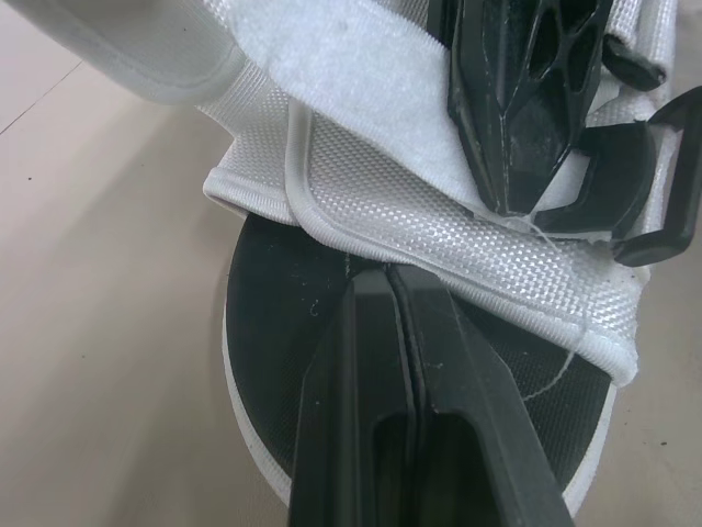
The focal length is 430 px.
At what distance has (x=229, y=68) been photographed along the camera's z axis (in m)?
0.10

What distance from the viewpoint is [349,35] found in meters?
0.08

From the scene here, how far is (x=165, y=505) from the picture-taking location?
0.10 m

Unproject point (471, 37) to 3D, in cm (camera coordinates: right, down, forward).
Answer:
(2.2, -4.1, 7.7)

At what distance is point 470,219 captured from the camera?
3.54 inches

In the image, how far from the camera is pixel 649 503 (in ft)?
0.29

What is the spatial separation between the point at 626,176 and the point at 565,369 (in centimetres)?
3.9

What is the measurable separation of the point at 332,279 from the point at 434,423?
0.05 meters

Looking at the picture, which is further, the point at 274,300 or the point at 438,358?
the point at 274,300

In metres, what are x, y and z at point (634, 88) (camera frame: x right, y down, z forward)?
(0.065, -0.040, 0.097)

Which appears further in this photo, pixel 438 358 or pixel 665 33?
pixel 665 33

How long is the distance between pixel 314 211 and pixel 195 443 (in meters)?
0.06

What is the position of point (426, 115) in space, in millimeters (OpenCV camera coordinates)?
(14, -28, 82)

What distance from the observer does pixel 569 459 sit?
0.08 m

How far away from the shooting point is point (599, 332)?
0.08 meters

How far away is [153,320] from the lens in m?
0.13

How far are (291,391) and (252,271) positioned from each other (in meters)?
0.03

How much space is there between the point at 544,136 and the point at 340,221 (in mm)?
44

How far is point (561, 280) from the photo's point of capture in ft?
0.28

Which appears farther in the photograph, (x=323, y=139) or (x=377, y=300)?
(x=323, y=139)

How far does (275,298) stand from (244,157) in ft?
0.12
